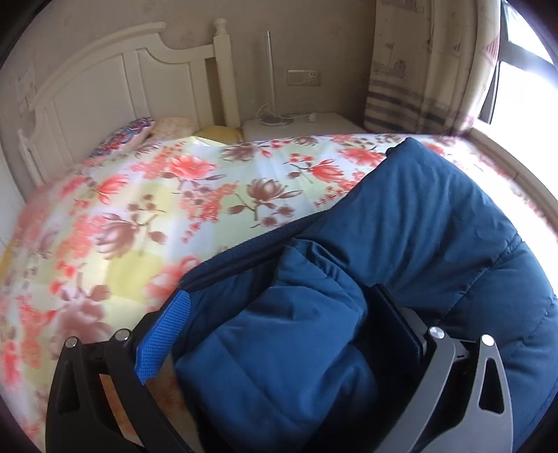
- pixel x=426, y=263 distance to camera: 11 centimeters
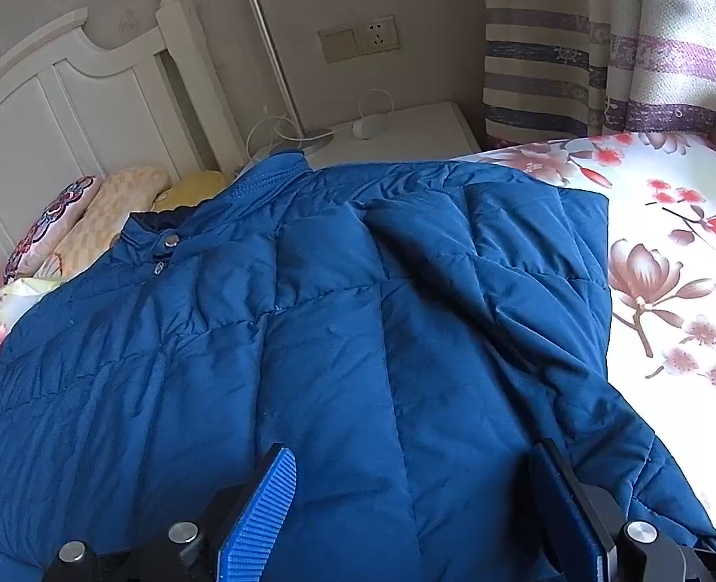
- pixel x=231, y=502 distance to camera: 8 centimeters
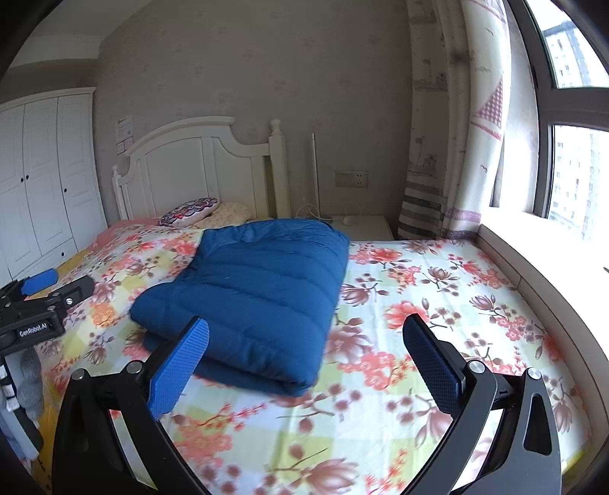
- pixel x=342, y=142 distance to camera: 114 centimeters
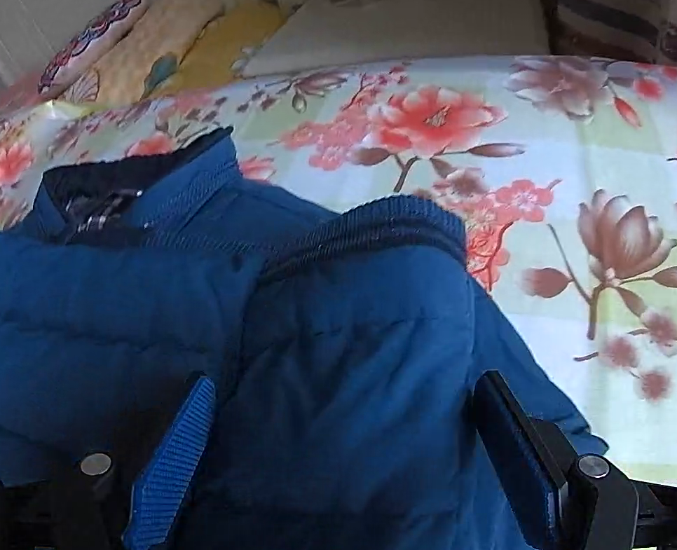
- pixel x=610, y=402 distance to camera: 14 centimeters
